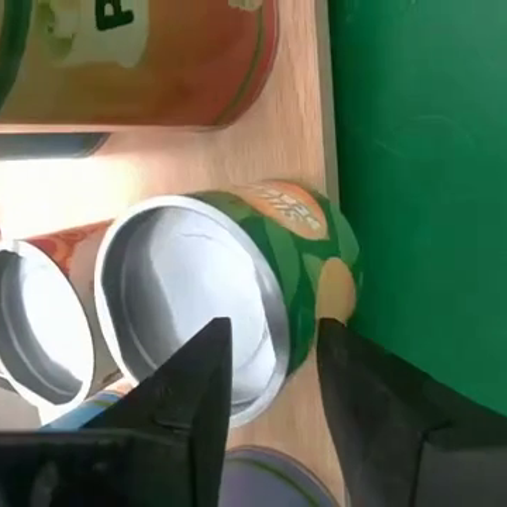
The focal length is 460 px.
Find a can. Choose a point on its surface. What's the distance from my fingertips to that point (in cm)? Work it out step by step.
Where the fingertips would meet: at (275, 337), depth: about 11.0 cm
Can: at (221, 276), depth: about 13.0 cm
Forward = object depth - fingertip depth = 13.0 - 11.0 = 2.0 cm
Right of the fingertips: about -1.3 cm
Down from the fingertips: about -1.4 cm
Straight-line distance = sqrt(forward^2 + right^2 + down^2) = sqrt(2.0^2 + (-1.3)^2 + (-1.4)^2) = 2.8 cm
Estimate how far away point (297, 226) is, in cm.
12.3
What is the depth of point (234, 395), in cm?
13.0
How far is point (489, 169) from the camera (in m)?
0.154
